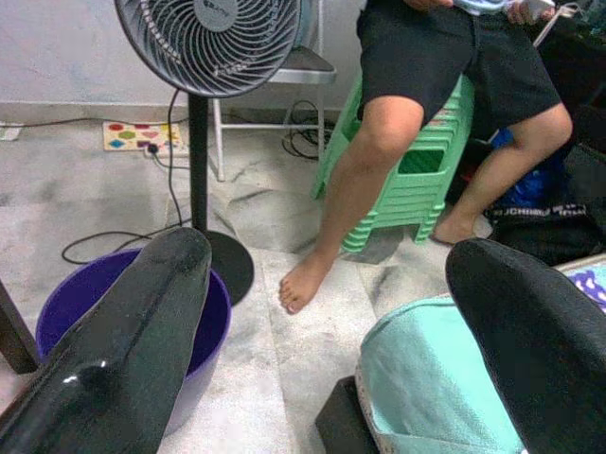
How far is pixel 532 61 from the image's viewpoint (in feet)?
3.032

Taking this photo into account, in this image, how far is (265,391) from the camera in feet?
2.697

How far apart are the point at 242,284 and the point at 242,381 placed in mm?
244

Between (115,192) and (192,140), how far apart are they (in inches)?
20.60

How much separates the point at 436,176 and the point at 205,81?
72.2 centimetres

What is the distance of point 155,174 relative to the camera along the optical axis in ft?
4.065

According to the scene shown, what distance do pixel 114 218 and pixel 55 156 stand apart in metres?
0.340

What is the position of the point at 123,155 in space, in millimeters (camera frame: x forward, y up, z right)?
(1270, 237, -602)

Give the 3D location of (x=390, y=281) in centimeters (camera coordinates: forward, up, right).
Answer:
(111.3, -15.7, 24.6)

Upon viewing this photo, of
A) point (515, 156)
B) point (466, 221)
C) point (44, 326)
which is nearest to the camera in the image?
point (44, 326)

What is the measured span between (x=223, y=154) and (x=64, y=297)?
2.954 feet

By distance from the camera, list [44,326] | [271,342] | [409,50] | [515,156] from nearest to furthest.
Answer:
[44,326], [409,50], [271,342], [515,156]

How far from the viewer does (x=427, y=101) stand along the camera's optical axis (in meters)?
0.786

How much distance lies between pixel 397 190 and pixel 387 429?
2.242 feet

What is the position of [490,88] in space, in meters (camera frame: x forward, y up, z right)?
(0.922, 0.335, 0.446)

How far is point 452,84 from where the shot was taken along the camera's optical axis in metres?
0.860

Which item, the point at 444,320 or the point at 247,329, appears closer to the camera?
the point at 444,320

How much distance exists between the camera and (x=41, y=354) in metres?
0.512

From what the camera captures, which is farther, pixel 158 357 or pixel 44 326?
pixel 44 326

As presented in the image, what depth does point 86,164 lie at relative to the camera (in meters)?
1.201

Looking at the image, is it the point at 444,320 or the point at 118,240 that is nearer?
the point at 444,320

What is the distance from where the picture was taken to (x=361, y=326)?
0.981m

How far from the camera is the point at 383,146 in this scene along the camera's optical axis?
74.7 centimetres
